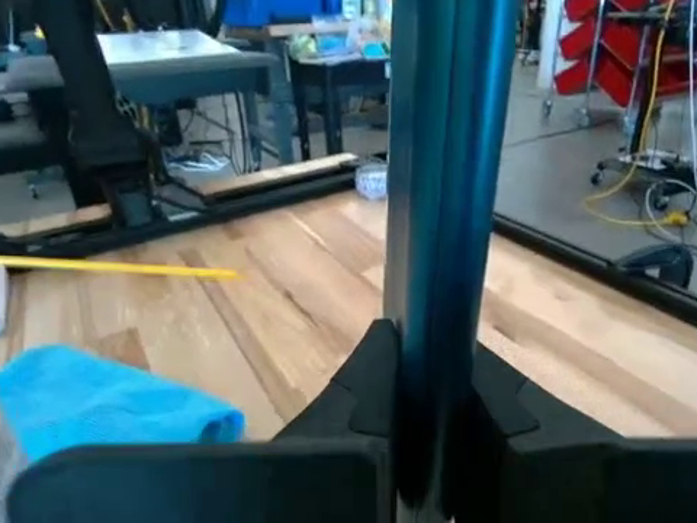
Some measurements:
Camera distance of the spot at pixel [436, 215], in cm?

Around 6.2 centimeters.

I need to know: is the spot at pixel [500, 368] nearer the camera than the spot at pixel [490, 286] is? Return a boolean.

True

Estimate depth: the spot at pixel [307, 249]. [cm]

Around 59.3 centimeters.

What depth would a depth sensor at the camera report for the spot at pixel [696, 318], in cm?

Around 41.1 centimeters.

